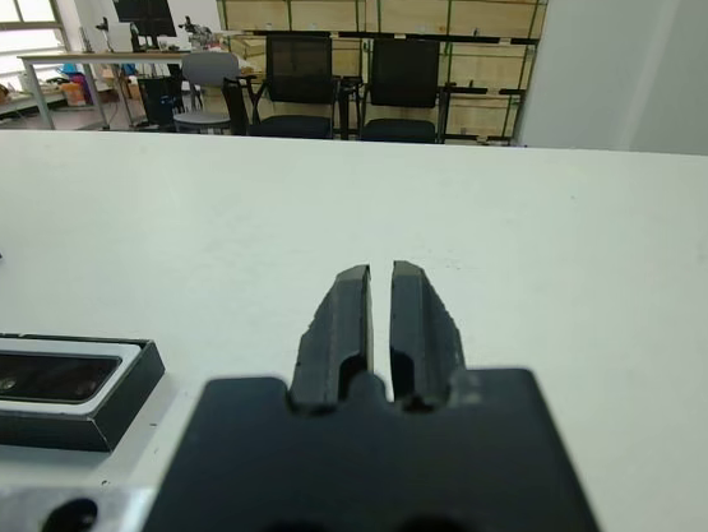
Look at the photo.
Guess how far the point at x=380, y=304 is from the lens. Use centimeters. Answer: 25.2cm
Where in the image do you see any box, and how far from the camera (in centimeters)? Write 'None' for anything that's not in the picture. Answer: x=109, y=402, 16.0cm
